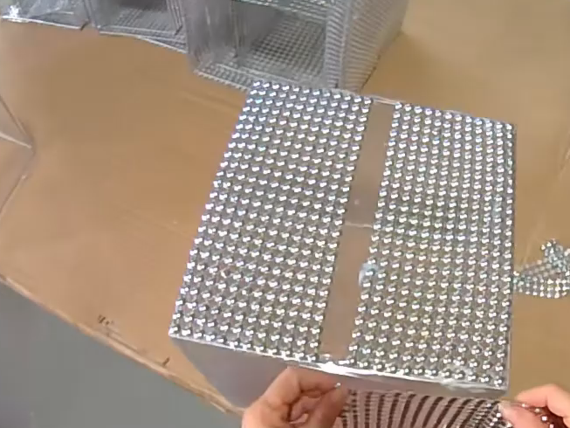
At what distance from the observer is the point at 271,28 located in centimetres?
84.9

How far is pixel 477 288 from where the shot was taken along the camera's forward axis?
38.8cm

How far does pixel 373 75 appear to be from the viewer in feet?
2.737

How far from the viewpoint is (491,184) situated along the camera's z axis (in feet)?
1.423

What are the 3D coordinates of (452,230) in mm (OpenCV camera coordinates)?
(133, 12, 416)

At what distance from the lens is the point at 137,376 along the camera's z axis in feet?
4.007

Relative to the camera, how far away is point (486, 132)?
1.506ft

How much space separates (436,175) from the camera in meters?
0.445

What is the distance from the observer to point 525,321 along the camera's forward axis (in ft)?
2.055

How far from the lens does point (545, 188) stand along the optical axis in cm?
72.4
